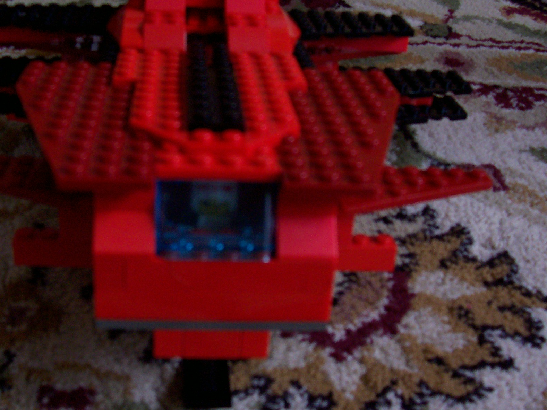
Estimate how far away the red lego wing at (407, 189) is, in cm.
26.5
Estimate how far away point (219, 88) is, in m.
0.261
